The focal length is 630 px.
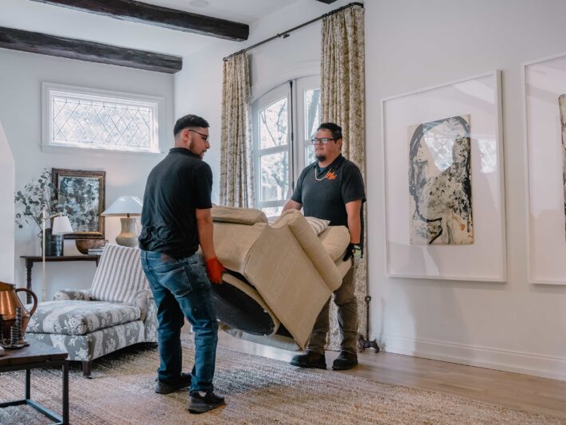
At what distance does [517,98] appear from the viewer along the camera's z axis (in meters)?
4.17

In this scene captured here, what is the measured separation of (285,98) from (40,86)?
3048 mm

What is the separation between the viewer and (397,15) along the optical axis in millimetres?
4993

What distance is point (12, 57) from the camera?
7.24 m

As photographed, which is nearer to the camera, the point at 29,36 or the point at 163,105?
the point at 29,36

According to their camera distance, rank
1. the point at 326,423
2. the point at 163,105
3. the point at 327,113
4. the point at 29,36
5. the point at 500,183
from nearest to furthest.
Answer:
1. the point at 326,423
2. the point at 500,183
3. the point at 327,113
4. the point at 29,36
5. the point at 163,105

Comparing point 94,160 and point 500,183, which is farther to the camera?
point 94,160

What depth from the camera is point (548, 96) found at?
398cm

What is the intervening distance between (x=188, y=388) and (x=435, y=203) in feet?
7.26

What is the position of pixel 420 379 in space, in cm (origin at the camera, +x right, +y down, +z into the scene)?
(86, 104, 394)

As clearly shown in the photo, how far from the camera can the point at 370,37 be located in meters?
5.23

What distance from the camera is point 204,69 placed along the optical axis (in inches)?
296

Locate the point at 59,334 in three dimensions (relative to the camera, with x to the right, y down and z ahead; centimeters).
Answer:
(-148, 80, 421)

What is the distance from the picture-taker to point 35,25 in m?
6.81

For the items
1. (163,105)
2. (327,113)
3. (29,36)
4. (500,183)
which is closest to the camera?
(500,183)

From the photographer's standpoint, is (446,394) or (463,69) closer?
(446,394)

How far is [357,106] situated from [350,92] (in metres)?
0.14

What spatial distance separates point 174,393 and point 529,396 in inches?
77.5

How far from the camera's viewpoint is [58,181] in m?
7.43

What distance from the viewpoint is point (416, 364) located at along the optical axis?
14.5 ft

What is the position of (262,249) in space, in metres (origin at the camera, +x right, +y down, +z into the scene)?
(-0.11, 0.19, 3.26)

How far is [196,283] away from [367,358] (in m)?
1.93

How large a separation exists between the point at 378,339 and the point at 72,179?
4310mm
